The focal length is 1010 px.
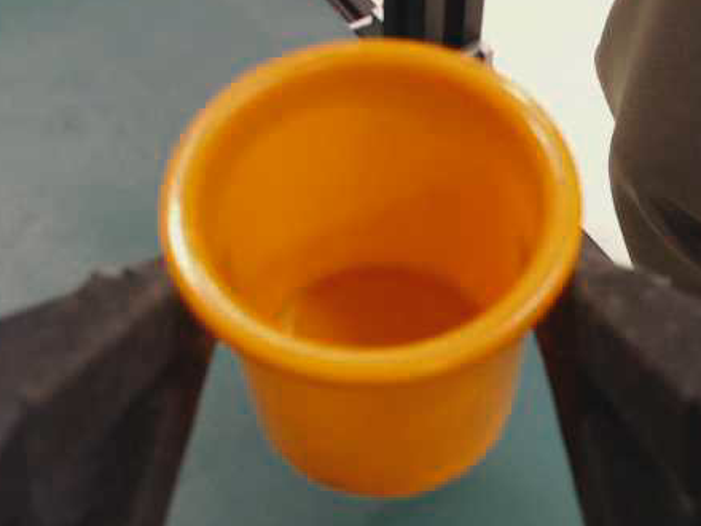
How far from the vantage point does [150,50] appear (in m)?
0.27

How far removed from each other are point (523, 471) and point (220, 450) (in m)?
0.06

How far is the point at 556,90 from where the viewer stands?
1.22 meters

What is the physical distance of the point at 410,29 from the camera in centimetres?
21.5

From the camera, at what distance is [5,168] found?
0.25 metres

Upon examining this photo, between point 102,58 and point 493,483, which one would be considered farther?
point 102,58

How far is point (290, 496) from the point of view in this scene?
0.19m

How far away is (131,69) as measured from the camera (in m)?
0.27

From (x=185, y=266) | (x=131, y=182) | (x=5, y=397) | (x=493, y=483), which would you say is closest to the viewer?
(x=5, y=397)

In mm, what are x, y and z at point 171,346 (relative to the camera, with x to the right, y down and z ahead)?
(-23, 11, 131)

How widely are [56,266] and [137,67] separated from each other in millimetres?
68

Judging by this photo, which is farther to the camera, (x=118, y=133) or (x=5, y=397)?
(x=118, y=133)

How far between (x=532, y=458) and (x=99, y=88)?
0.15m

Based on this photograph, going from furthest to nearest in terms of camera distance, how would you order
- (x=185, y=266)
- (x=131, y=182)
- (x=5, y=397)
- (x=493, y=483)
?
(x=131, y=182)
(x=493, y=483)
(x=185, y=266)
(x=5, y=397)

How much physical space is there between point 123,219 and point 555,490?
0.377ft

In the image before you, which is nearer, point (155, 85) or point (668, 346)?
point (668, 346)

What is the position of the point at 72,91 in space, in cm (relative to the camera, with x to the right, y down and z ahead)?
(-7.3, -4.5, 26.7)

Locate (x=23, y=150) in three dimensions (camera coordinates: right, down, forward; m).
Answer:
(-0.082, -0.028, 0.254)

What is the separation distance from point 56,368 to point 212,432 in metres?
0.10

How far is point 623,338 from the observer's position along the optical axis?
4.38 inches

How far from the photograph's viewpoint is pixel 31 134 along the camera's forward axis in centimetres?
25.7

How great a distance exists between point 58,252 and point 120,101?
51 mm

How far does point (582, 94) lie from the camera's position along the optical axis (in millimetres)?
1208
